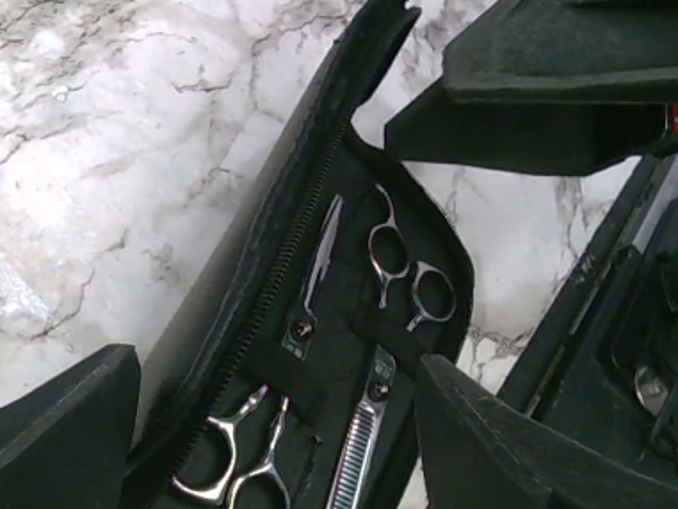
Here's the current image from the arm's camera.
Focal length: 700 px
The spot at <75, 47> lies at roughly 26.6 cm from the camera.
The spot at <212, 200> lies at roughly 27.6 cm from the camera.
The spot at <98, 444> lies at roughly 11.9 cm from the camera.
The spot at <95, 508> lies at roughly 11.7 cm from the camera.
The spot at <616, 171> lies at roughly 48.7 cm from the camera.
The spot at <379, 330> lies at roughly 29.0 cm from the camera.
